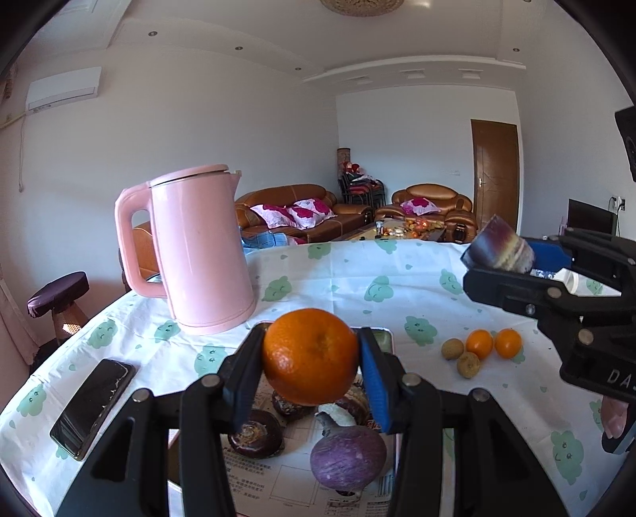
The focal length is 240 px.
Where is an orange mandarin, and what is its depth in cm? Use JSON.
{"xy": [310, 355], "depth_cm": 9.3}
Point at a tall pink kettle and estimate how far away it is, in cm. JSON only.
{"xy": [199, 250], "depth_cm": 29.3}
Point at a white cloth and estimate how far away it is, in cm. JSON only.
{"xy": [358, 278], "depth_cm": 42.0}
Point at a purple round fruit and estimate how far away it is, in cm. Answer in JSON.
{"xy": [348, 457], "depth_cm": 11.0}
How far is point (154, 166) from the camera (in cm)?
184.4
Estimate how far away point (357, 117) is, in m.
3.956
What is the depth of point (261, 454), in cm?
13.9
